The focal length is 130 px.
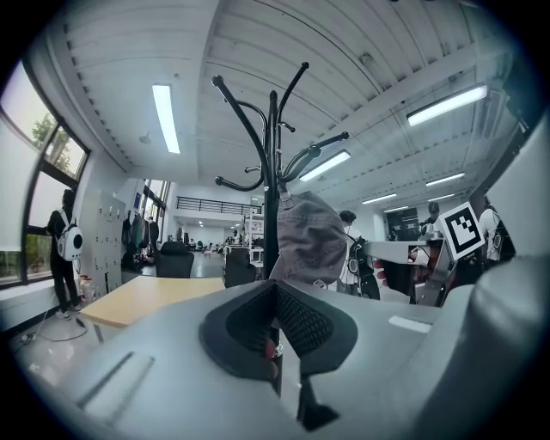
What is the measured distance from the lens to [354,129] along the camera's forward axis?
1.41 meters

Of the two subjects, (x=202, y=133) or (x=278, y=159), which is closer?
(x=278, y=159)

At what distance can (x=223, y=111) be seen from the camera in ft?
4.47

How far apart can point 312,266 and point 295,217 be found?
0.294 feet

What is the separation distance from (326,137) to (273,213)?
2.16m

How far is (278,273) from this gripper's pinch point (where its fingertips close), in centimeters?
10.7

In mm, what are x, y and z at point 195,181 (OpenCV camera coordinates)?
(-2014, -946, 2934)

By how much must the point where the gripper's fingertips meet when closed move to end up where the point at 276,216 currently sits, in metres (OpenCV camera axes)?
(-0.005, -0.059, 0.152)

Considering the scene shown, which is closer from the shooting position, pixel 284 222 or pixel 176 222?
pixel 284 222

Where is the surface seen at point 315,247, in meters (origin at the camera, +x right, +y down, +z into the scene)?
(0.070, 0.050, 0.214)

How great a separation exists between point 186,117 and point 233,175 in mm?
1931

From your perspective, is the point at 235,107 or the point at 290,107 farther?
the point at 290,107

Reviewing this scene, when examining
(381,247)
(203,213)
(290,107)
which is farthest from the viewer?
(203,213)

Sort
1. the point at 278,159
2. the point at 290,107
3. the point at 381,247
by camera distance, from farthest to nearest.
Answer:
the point at 290,107 > the point at 278,159 > the point at 381,247

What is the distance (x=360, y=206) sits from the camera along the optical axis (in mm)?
4461

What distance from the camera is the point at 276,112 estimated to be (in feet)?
1.08

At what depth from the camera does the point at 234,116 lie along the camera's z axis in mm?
1463

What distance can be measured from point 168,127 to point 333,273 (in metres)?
2.01

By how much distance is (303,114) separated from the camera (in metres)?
1.45

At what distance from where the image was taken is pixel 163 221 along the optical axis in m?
4.86

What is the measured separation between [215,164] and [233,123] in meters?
1.26

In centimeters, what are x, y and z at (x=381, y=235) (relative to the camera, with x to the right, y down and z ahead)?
(427.6, 64.8, 428.6)

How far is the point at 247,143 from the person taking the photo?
2.05 m

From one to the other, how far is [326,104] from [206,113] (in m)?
1.58

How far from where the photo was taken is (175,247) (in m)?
1.38

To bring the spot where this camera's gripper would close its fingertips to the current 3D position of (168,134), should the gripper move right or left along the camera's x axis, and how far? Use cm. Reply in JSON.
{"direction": "left", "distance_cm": 135.8}

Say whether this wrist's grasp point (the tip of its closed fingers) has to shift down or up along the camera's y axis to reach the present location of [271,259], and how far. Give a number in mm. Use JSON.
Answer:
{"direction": "down", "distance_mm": 27}
